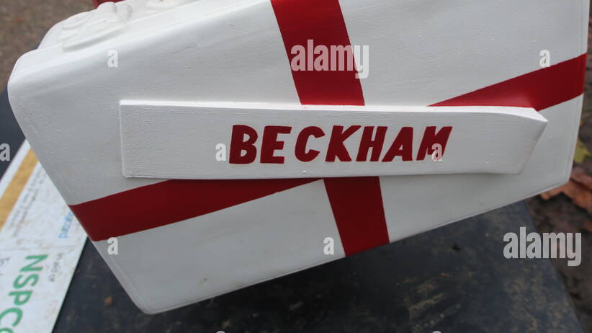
How far is the white suitcase from where the picture was taken?
50.0 cm

Camera-to-point (191, 121) range?
47.6 cm

Need depth of point (566, 11) from the camera.
52.3 cm

Camera distance of point (480, 287)?
69.7 cm

